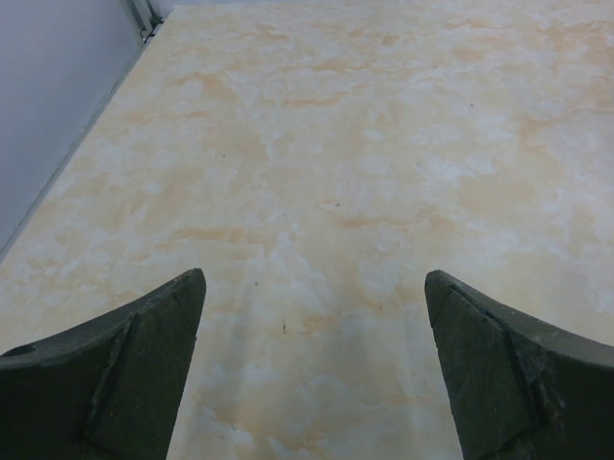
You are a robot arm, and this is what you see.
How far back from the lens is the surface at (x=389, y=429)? roughly 17.9 cm
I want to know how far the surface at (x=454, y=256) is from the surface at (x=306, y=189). roughly 10.9 cm
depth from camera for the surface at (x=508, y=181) roughly 25.3 cm
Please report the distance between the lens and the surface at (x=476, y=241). roughly 23.0 cm
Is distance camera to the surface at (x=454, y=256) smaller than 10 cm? no
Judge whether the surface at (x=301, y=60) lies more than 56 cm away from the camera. no
